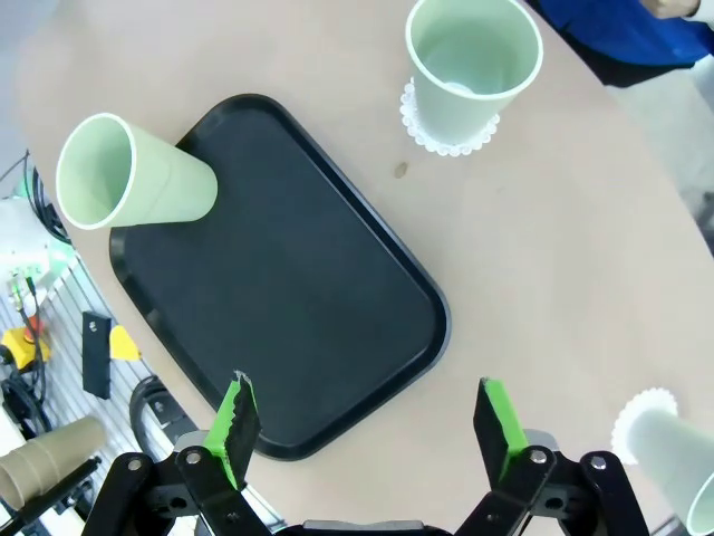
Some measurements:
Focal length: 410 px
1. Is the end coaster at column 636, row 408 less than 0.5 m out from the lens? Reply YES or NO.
YES.
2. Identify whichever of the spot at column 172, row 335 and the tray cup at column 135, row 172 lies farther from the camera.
The spot at column 172, row 335.
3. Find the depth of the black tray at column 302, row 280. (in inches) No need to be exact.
Approx. 15 in.
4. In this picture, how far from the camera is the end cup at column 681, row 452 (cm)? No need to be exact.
Approx. 28 cm.
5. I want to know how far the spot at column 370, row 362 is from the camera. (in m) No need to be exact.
Approx. 0.39 m.
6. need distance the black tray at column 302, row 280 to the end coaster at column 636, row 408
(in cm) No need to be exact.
Approx. 39 cm.
